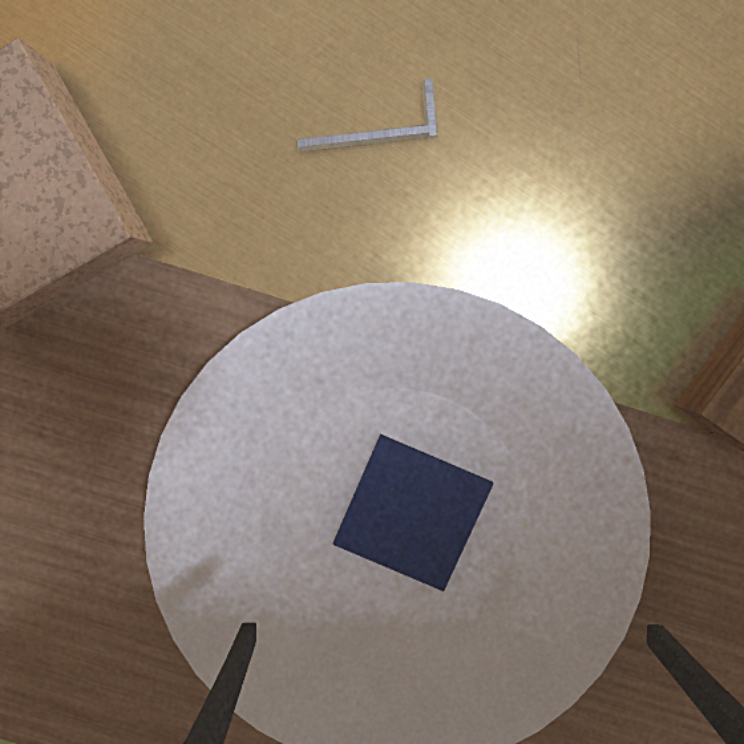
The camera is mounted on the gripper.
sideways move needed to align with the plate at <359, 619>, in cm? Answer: left: 2.7
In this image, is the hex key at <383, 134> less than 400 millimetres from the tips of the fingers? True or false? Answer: True.
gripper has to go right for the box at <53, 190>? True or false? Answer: False.
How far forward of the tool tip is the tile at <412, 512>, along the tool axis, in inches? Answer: 4.1
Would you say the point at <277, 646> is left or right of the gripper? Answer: left
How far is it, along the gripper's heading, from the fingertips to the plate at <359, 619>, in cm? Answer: 10.8
